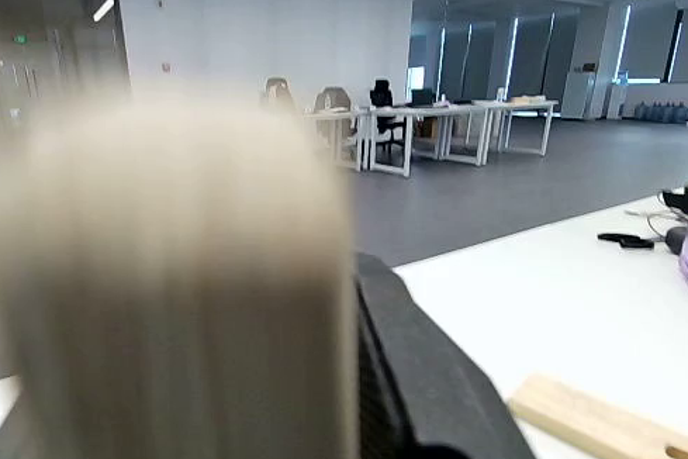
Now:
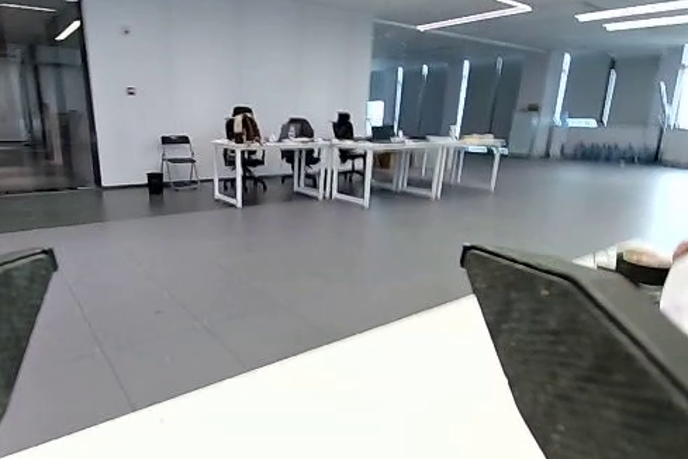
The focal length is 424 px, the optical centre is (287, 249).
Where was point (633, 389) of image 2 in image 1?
on the gripper
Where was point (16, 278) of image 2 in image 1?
on the gripper
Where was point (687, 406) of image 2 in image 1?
on the gripper
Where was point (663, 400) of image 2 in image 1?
on the gripper
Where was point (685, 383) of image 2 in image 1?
on the gripper
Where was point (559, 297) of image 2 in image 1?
on the gripper
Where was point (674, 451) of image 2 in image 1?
on the gripper
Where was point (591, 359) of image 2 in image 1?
on the gripper
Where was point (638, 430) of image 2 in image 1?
on the gripper
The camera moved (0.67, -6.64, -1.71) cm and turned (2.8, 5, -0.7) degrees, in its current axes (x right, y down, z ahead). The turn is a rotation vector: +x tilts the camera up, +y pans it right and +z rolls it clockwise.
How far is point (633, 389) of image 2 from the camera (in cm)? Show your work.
Match in image 1: it moves with the camera, so can't triangulate
Depth ≈ 5.4 cm
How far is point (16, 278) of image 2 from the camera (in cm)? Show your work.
Match in image 1: it moves with the camera, so can't triangulate
Depth ≈ 8.3 cm
